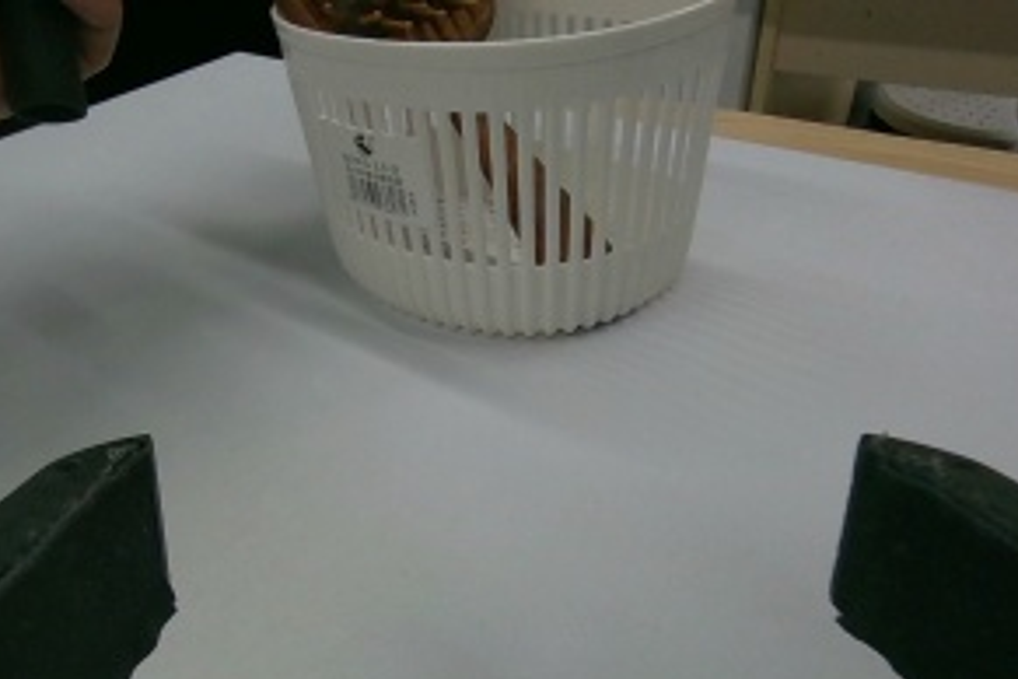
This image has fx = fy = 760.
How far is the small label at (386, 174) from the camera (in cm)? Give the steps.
Physical size ≈ 2.6 cm
Endpoints: (386, 138), (386, 215)
Size in pixels = 215 - 138 = 77 px
Distance from the camera = focal length * physical size / size in pixels = 760 * 2.6 / 77 = 25.7 cm
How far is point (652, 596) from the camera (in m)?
0.19
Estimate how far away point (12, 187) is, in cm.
44.0
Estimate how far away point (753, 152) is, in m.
0.38
